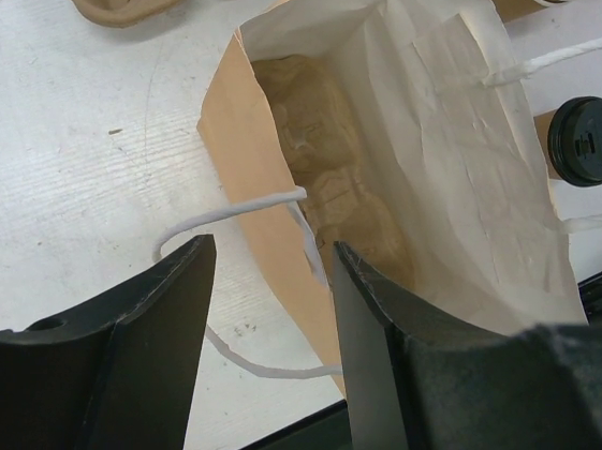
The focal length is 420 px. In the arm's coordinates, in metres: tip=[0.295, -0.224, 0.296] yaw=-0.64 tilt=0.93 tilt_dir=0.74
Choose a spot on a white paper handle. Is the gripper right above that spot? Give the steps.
White paper handle: pixel (517, 73)
Spot straight below the gripper: (212, 219)
Offset right in the image ~ 0.108 m
Offset up in the image ~ 0.073 m
Image right, in the arm's axes = (cos(yaw), sin(yaw)) = (cos(-0.64), sin(-0.64)) = (0.802, -0.597)
Image up, in the arm's axes = (-sin(yaw), cos(yaw)) = (0.597, 0.802)
Move = offset right * image right + offset up * image up = 0.108 * (0.802, -0.597) + 0.073 * (0.597, 0.802) = (0.130, -0.006) m
New position = tip + move = (0.295, -0.224) + (0.130, -0.006) = (0.425, -0.230) m
Distance to move = sqrt(0.130**2 + (-0.006)**2) = 0.130 m
Lined up (within 0.02 m)? 0.130 >= 0.02, so no
